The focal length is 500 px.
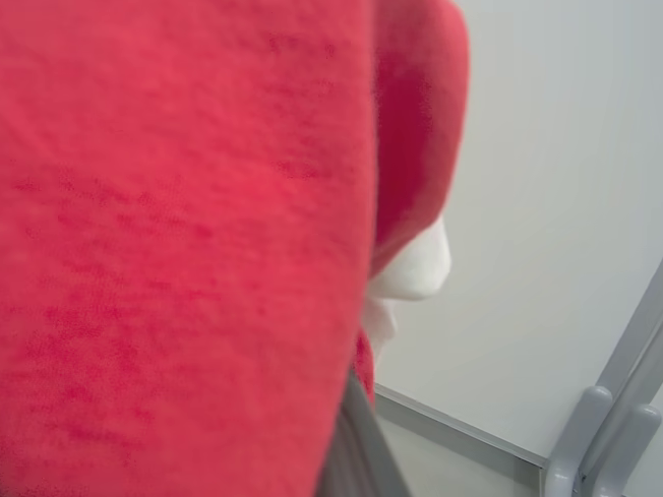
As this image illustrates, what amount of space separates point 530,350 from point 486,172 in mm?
287

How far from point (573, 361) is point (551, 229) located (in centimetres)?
20.8

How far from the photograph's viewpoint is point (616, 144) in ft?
2.377

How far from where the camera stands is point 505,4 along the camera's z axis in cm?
72.0

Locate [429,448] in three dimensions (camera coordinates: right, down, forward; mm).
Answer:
(173, 360, 936)

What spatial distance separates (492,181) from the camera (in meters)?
0.786

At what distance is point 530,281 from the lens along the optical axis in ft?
2.646

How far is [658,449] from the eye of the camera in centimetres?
80.3

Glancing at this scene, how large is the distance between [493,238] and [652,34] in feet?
1.066

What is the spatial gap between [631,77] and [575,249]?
0.238 meters

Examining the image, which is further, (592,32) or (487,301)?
(487,301)

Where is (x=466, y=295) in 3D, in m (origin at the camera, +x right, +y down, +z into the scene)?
(0.212, 0.075, 0.844)

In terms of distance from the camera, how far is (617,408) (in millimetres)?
805

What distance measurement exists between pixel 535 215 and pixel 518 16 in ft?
0.915

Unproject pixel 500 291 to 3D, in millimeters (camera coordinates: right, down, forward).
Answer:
(258, 66, 824)

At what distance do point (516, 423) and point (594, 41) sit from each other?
584mm

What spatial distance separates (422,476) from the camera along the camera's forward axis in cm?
86.7

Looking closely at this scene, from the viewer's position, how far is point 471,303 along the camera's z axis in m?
0.845

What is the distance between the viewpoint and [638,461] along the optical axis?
31.96 inches
